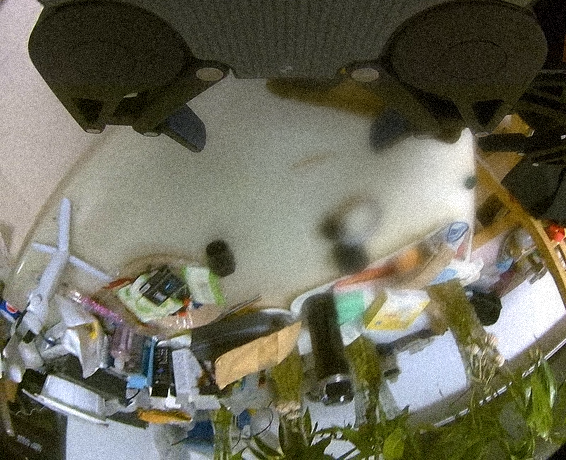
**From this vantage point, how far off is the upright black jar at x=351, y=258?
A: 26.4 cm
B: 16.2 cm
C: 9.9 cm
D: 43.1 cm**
D

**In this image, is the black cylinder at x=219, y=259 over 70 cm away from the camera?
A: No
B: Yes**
A

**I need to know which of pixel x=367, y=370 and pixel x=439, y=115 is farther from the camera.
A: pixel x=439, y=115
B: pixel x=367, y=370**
B

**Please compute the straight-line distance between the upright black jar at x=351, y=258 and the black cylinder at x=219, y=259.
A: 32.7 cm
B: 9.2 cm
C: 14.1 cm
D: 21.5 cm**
D

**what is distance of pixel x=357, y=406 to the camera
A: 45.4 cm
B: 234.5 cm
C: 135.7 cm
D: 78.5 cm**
A

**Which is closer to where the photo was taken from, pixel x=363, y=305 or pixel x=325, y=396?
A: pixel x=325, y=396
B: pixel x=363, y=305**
A

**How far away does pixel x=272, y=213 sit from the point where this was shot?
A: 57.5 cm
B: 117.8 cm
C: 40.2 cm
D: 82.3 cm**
C

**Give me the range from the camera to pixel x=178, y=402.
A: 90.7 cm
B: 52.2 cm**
B

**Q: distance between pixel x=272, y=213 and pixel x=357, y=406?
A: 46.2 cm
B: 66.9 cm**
A

